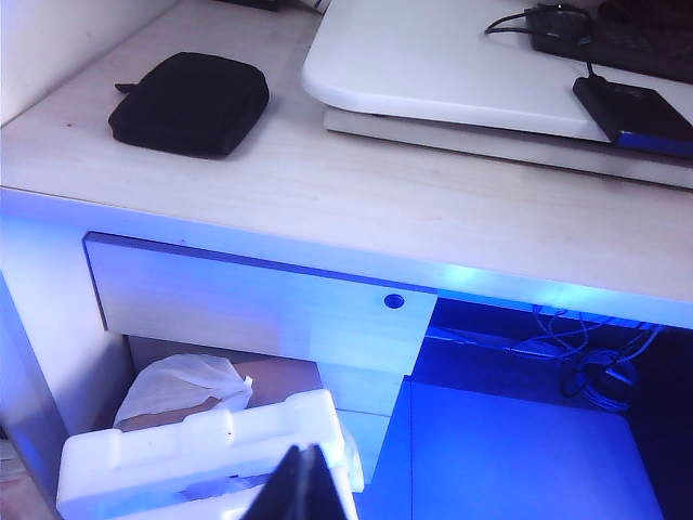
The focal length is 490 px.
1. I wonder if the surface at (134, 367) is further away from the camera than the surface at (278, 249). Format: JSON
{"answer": true}
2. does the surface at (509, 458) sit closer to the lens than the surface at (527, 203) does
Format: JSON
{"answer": false}
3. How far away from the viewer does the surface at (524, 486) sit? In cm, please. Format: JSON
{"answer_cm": 102.8}
